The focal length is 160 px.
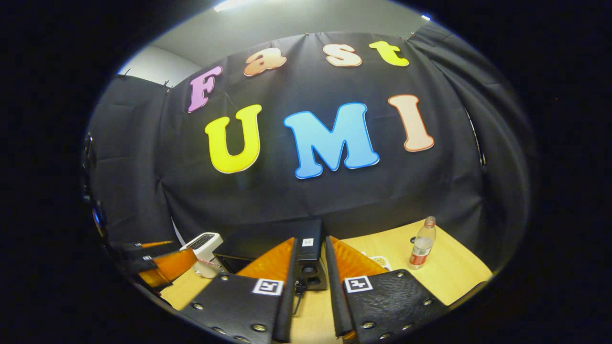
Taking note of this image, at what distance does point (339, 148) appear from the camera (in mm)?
578

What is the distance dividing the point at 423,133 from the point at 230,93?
937mm

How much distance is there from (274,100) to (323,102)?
0.687ft

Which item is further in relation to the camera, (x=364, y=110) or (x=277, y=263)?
(x=364, y=110)

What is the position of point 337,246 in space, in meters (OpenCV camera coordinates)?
(0.025, 0.066, 0.112)

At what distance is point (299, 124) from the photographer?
0.581 meters

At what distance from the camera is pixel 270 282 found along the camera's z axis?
0.202 ft

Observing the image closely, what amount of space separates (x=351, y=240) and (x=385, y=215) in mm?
199

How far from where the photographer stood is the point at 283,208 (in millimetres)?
642

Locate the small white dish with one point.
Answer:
(380, 261)

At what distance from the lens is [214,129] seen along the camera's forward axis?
61.2 centimetres

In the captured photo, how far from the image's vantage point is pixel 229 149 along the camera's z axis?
0.622m

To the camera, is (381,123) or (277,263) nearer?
(277,263)

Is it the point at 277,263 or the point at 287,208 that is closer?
the point at 277,263

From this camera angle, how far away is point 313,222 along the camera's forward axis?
1.671ft

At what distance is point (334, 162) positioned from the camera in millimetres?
587

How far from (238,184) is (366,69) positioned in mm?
858

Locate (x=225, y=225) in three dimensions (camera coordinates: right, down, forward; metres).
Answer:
(-0.417, 0.289, 0.667)
